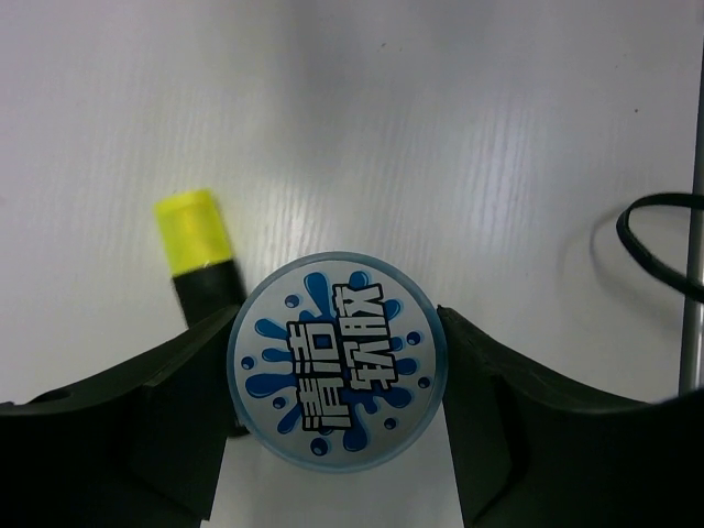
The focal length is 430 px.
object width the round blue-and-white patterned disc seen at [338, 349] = 6.1 cm
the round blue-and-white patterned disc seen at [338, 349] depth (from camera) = 12.0 cm
